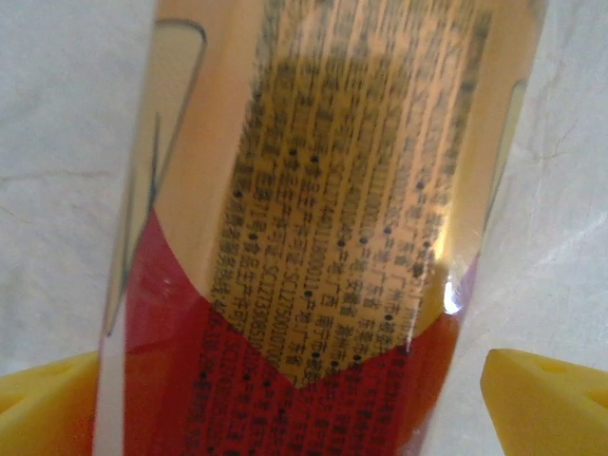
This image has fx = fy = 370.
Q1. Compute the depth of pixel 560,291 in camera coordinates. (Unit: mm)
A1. 124 millimeters

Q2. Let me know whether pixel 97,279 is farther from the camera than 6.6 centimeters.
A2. Yep

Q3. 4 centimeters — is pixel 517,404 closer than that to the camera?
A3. Nope

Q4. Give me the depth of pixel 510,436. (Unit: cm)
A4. 8.2 centimeters

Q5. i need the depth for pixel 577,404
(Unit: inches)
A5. 2.5 inches

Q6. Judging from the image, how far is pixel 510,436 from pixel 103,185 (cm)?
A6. 12.3 centimeters

